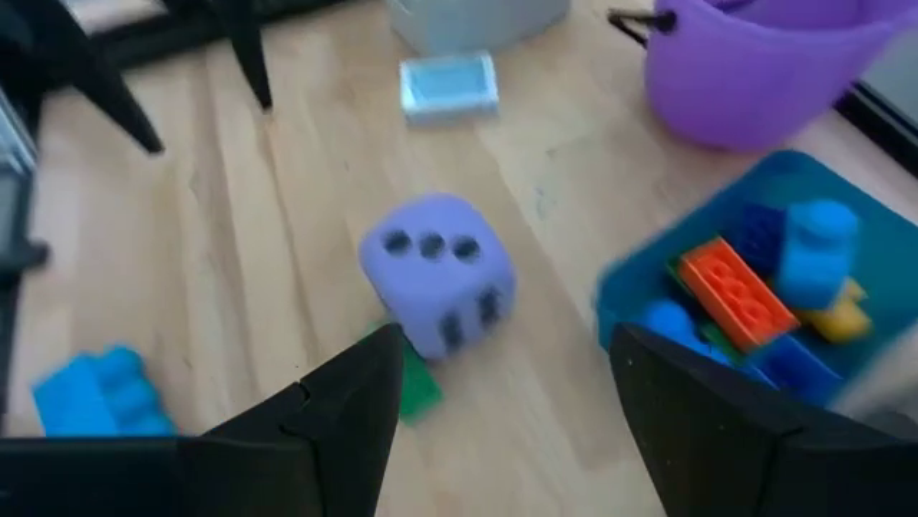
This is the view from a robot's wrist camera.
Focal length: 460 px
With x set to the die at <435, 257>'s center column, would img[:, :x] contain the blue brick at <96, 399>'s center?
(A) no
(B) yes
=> B
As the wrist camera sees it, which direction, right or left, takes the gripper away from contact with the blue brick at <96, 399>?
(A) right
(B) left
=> A
